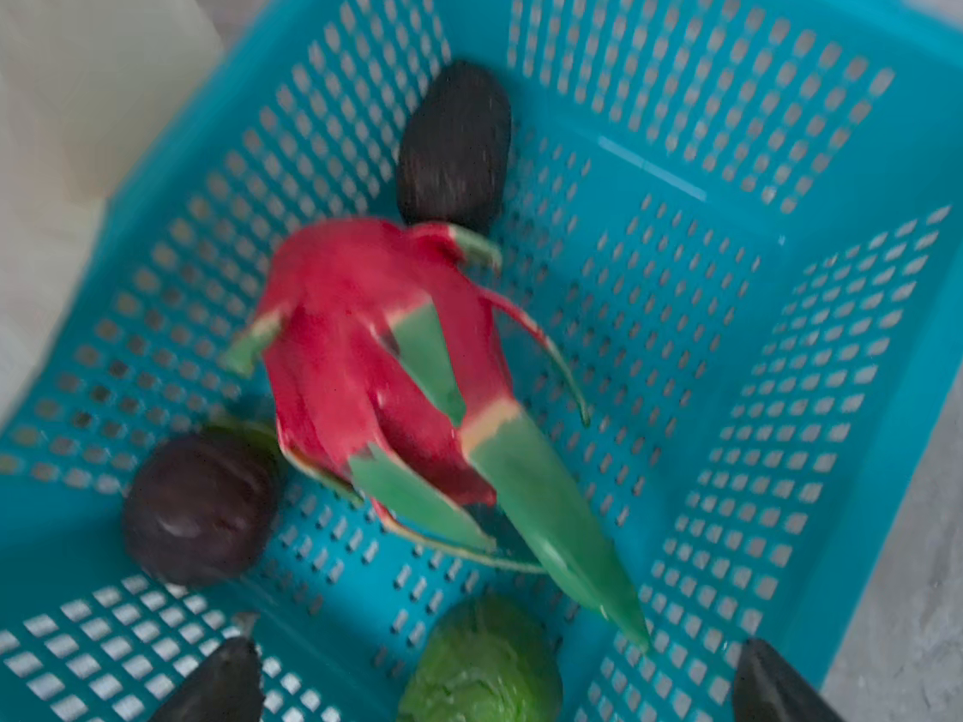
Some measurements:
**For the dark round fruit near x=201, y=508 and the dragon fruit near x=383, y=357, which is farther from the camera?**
dark round fruit

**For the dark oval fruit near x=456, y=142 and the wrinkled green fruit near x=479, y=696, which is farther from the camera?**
dark oval fruit

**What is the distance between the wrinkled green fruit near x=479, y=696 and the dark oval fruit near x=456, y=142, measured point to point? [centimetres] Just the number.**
20.3

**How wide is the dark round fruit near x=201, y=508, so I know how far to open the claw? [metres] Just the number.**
0.055

